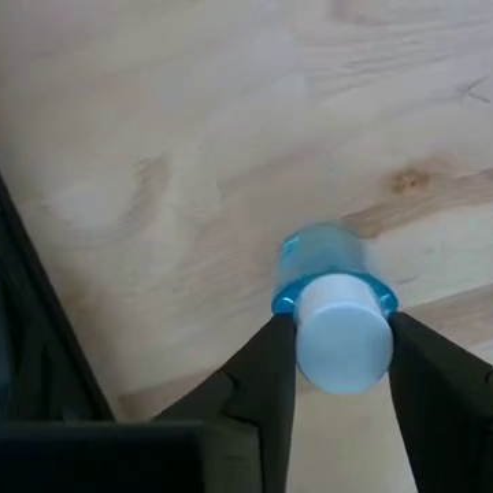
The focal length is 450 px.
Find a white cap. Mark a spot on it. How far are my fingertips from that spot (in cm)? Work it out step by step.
Where the fingertips would meet: pixel (337, 328), depth ≈ 11.0 cm
White cap: pixel (343, 329), depth ≈ 9.3 cm
Forward = object depth − fingertip depth = 9.3 − 11.0 = -1.7 cm
Right of the fingertips ≈ 0.0 cm
Down from the fingertips ≈ -0.3 cm
Total distance = √(forward² + right² + down²) = √((-1.7)² + 0.0² + (-0.3)²) = 1.7 cm
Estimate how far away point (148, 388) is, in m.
0.201
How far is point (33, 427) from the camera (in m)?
0.035
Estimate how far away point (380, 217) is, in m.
0.182
